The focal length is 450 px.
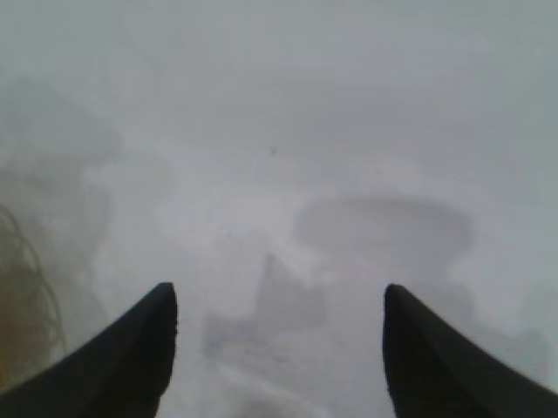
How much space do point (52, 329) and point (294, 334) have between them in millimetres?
137

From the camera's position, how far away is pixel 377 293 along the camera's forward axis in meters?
0.217

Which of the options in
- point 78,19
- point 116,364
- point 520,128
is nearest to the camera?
point 116,364

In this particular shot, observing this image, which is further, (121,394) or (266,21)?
(266,21)

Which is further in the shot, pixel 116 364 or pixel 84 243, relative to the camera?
pixel 84 243

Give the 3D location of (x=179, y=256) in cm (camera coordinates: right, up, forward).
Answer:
(-5.6, -3.1, 24.3)

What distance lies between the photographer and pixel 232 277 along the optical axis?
234 millimetres

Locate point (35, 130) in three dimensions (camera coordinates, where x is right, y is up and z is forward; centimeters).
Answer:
(-15.3, 4.3, 28.0)

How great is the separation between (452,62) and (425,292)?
11.7 cm

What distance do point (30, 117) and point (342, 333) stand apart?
0.229 m

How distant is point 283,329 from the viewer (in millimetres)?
223

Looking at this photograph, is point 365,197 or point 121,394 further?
point 365,197

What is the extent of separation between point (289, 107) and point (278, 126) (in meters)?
0.012

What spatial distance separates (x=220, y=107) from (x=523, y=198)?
0.163 m

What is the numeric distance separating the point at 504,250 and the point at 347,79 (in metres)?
0.116

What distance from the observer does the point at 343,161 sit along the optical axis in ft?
0.764

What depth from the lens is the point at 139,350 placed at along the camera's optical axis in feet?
0.302

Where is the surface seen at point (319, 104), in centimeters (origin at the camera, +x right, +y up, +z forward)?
(2.0, 5.1, 24.2)

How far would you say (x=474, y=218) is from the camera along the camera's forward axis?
0.214 m

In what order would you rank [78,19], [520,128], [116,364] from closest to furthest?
[116,364], [520,128], [78,19]

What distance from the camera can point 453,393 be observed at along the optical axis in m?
0.079

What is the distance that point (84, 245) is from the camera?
0.257 metres

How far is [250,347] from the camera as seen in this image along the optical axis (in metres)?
0.226
